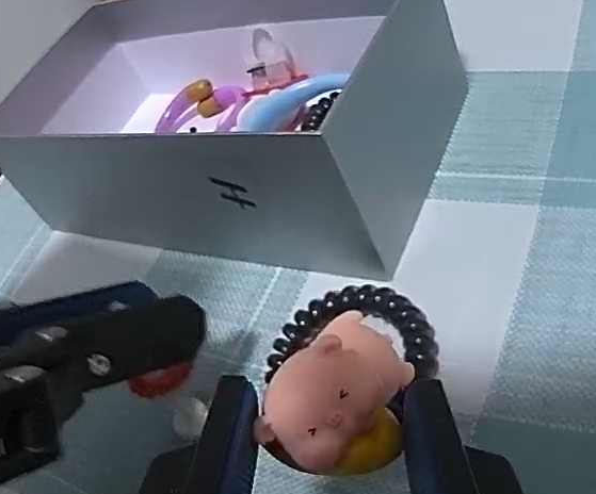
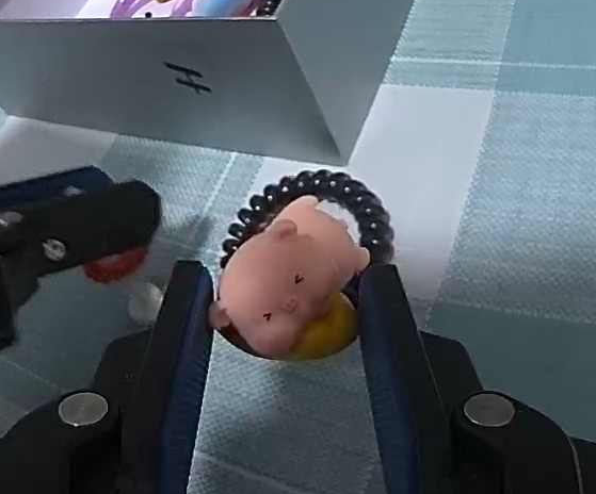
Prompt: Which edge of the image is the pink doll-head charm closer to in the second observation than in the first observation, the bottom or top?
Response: Top

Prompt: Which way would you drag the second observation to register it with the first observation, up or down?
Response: Down

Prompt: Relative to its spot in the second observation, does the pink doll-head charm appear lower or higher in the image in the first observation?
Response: Lower

